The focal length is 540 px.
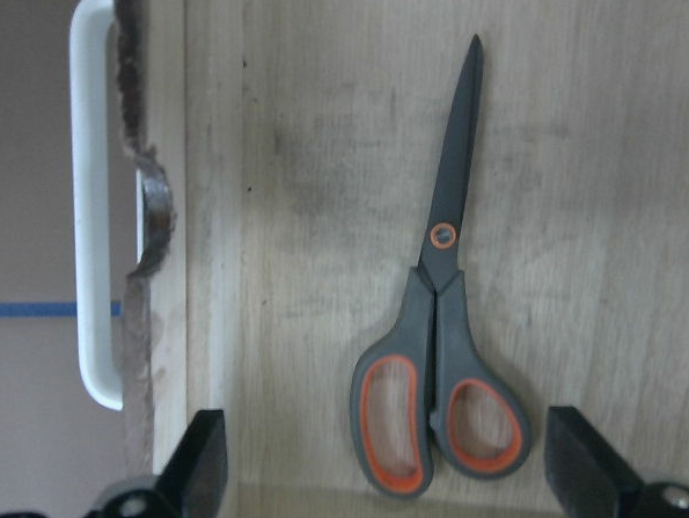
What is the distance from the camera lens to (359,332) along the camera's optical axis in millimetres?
232

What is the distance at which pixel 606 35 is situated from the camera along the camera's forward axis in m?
0.208

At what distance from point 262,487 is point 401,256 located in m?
0.126

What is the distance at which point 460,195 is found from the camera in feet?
0.706

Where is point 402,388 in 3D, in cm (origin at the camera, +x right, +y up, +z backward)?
(2.4, -5.4, -22.4)

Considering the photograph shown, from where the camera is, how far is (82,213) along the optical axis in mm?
206

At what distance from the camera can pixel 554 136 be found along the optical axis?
0.214 metres

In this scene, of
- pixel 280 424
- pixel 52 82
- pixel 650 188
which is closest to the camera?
pixel 650 188

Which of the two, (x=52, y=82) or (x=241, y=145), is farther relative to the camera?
(x=52, y=82)

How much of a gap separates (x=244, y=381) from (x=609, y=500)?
0.557 ft

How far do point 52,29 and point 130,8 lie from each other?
0.221 metres

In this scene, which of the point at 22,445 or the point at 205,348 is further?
the point at 22,445

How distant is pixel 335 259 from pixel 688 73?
156mm

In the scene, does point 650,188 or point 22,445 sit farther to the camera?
point 22,445

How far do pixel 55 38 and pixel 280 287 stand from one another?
242 mm

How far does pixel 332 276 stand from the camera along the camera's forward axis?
0.231 metres

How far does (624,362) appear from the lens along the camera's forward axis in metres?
0.223

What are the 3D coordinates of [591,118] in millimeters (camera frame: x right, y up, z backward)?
(97, 55, -212)

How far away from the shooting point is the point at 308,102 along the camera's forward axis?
22.5 centimetres

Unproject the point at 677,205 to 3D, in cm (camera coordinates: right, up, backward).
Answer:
(13.3, 2.1, -21.3)

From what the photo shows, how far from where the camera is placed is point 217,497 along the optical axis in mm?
123

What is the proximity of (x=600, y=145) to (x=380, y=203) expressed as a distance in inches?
3.54

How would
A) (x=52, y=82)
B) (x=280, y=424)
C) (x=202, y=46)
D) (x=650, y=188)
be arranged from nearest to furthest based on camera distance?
(x=202, y=46) → (x=650, y=188) → (x=280, y=424) → (x=52, y=82)
